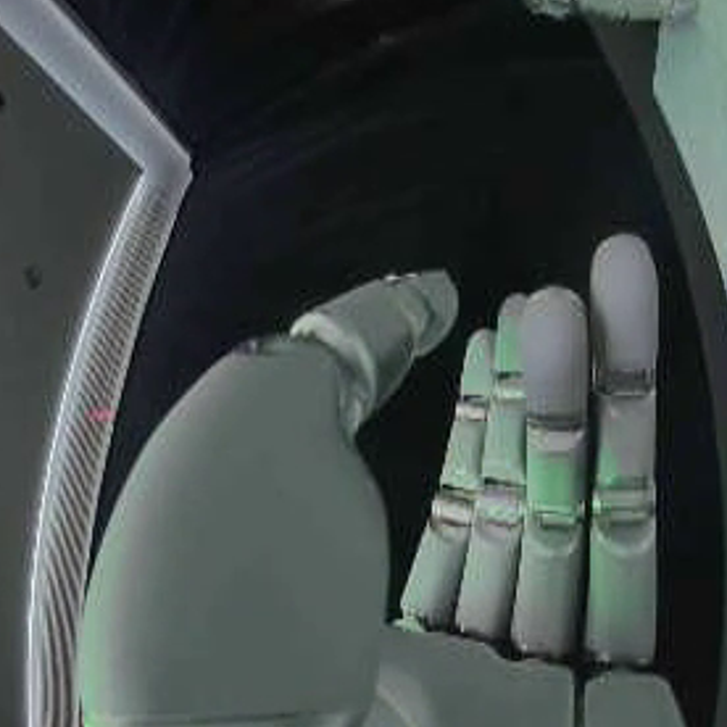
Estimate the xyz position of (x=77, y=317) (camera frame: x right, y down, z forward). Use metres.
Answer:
(-1.367, -0.218, 1.407)

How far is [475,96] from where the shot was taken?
2.652 ft

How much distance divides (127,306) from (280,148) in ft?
3.232

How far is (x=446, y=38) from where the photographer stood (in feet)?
3.041

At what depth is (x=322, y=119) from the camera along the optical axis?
3.648 ft

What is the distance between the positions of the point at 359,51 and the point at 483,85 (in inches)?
21.01

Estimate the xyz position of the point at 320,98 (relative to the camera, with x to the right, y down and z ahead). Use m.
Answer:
(-0.161, -0.763, 1.165)

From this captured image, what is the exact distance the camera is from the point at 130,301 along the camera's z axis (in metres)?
1.543

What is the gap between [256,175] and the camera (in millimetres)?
1234

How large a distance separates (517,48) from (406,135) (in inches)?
14.71

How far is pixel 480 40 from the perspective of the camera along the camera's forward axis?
85.9 centimetres

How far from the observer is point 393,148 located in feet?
2.926

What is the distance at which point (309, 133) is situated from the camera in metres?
1.126

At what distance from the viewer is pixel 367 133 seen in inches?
38.07

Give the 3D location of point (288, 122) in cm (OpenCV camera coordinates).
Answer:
(-28.4, -72.8, 123.1)
